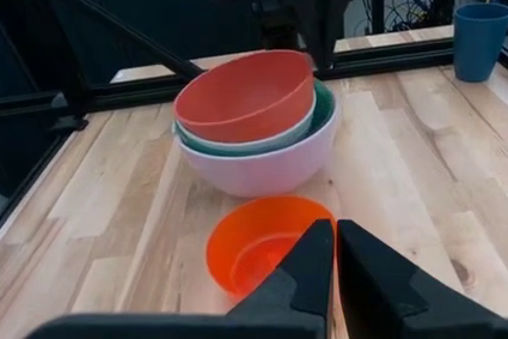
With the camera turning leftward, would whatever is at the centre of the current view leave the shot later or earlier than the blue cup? later
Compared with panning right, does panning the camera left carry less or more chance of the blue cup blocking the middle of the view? less
